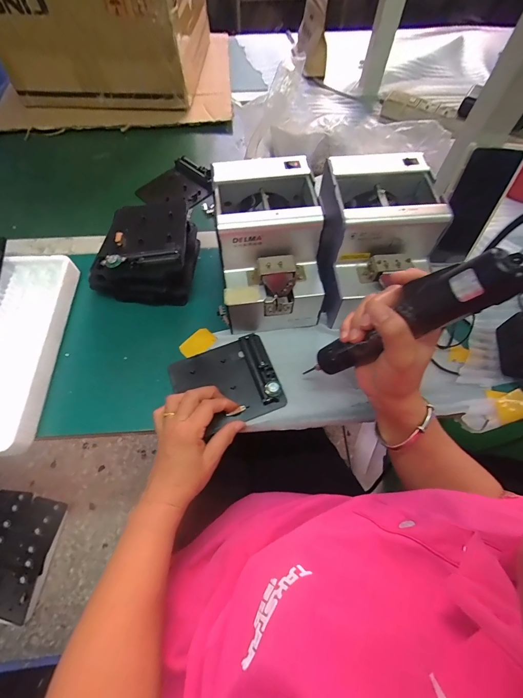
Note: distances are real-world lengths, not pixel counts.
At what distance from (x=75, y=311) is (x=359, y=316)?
407 millimetres

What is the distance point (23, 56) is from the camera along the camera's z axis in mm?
644

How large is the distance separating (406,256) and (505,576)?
0.327 metres

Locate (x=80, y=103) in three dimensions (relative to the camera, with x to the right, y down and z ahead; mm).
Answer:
(-407, -551, 713)

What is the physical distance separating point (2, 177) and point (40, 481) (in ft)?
2.935

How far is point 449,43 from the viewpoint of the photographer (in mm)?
741

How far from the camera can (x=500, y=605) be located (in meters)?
0.141

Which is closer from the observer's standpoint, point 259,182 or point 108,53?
point 259,182

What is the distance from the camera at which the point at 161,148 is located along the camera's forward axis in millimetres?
682

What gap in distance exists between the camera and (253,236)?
371mm

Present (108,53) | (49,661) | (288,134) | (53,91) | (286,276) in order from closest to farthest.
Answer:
1. (286,276)
2. (288,134)
3. (108,53)
4. (53,91)
5. (49,661)

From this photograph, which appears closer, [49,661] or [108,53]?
[108,53]

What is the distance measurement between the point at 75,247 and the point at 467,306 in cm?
57.8

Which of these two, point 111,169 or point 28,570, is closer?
point 111,169

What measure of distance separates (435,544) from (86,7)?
936 mm

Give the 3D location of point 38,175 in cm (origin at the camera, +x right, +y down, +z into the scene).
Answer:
(-42.7, -33.3, 60.9)

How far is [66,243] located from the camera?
0.544 m

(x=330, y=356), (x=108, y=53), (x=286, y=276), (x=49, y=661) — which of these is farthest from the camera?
(x=49, y=661)

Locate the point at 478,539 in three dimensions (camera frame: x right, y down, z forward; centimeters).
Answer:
(13.2, 11.6, 19.4)

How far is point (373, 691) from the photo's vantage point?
13.0cm

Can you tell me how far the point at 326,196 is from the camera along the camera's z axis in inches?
18.31

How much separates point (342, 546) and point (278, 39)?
1199 millimetres

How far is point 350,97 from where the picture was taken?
0.714 meters
